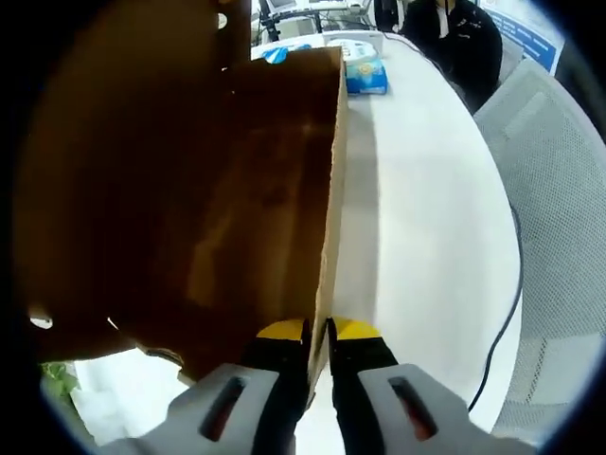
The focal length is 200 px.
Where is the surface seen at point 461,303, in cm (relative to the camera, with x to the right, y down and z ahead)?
(12.3, 6.1, 12.7)

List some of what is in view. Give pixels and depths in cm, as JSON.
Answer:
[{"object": "brown cardboard lid", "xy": [189, 218], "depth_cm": 18.0}, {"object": "small blue box", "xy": [365, 78], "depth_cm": 20.2}, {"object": "white worktop", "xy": [425, 190], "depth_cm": 16.8}]

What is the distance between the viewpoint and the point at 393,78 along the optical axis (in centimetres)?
24.5

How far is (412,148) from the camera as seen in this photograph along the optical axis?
18.7cm

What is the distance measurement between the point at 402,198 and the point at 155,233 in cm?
23.3

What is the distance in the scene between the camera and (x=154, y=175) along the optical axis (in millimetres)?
137

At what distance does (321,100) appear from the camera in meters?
0.20

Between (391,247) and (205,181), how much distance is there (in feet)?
0.66

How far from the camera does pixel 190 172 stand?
0.18m

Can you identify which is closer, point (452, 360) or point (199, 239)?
point (452, 360)

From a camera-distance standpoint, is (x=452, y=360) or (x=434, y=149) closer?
(x=452, y=360)

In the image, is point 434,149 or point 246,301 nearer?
point 246,301

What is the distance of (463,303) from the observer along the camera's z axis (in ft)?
0.41

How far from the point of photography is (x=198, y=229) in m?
0.19

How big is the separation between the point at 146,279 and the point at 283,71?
0.26 m

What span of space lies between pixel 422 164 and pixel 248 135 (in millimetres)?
210

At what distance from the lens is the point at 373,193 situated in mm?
176

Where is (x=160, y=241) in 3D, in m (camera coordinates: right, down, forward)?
(-0.147, 0.010, 0.149)
